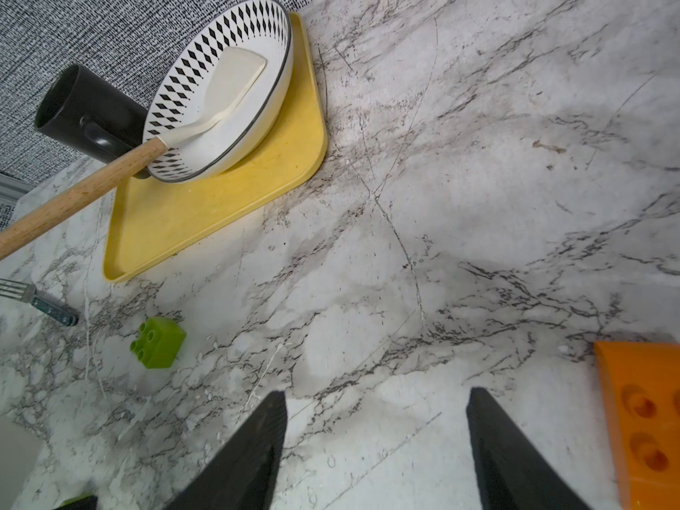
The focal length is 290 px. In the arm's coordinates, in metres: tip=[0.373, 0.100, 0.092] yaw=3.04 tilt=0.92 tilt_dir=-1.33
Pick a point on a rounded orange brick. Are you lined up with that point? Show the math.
Rounded orange brick: pixel (670, 423)
Spot straight below the gripper: (432, 393)
Error right in the image ≈ 0.096 m
Error up in the image ≈ -0.005 m
Image right, in the arm's axes = (cos(yaw), sin(yaw)) = (cos(3.04), sin(3.04)) = (-0.995, 0.101)
Image up, in the arm's axes = (-sin(yaw), cos(yaw)) = (-0.101, -0.995)
Move = error right * image right + error up * image up = 0.096 * (-0.995, 0.101) + (-0.005) * (-0.101, -0.995) = (-0.095, 0.015) m
Target = tip + move = (0.373, 0.100) + (-0.095, 0.015) = (0.278, 0.115) m
Length of the move = sqrt((-0.095)^2 + 0.015^2) = 0.096 m
Lined up (within 0.02 m)? 0.096 >= 0.02, so no
